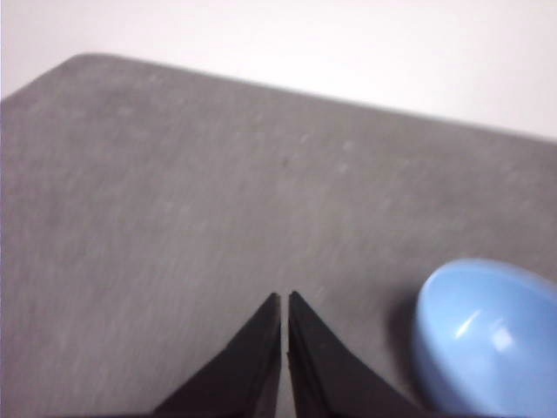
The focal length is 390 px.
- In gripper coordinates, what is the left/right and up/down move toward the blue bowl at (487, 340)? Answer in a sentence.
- The in-plane displacement from the gripper axis to the blue bowl at (487, 340) amounts to 15.2 centimetres to the right and 12.6 centimetres down.
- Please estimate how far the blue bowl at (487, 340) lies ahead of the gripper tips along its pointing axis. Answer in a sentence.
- The fingertips would draw even with the blue bowl at (487, 340) after a forward move of 14.1 centimetres.
